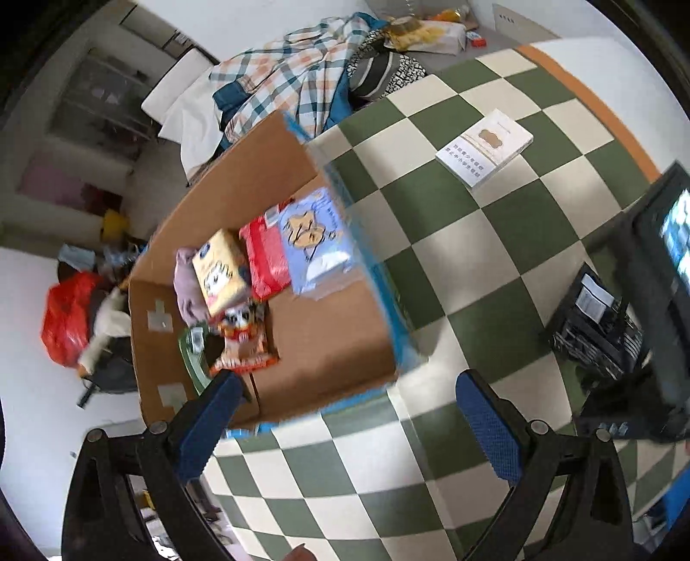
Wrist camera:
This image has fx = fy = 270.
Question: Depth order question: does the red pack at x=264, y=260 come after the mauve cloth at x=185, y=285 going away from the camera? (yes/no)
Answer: No.

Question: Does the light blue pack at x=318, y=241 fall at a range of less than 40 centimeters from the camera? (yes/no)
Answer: Yes.

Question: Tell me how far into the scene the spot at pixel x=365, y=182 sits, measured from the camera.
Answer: About 27 centimeters.

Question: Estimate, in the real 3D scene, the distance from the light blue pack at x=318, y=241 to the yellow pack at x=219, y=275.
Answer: About 13 centimeters.

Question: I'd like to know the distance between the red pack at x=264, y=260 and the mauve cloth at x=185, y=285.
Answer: About 14 centimeters.

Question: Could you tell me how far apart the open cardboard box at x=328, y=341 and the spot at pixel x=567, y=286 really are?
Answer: About 24 centimeters.

